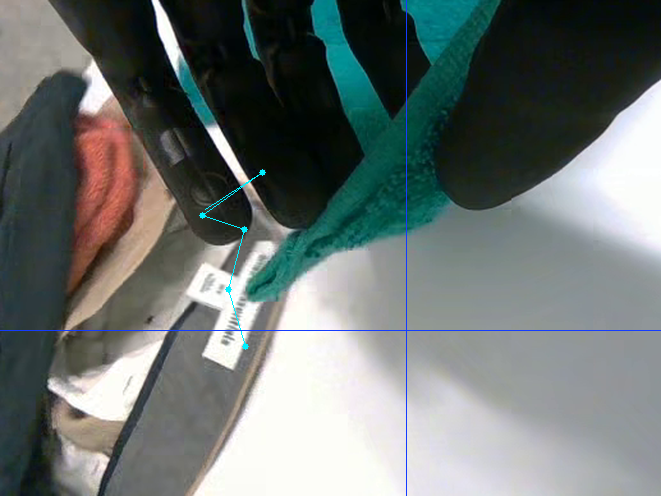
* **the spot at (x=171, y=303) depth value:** 31.6 cm
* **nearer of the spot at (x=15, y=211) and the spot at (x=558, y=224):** the spot at (x=558, y=224)
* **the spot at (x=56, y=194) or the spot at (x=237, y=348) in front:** the spot at (x=237, y=348)
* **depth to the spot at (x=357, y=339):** 22.5 cm
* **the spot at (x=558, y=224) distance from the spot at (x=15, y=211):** 28.2 cm
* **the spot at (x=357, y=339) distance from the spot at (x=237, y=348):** 6.6 cm
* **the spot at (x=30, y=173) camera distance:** 29.8 cm
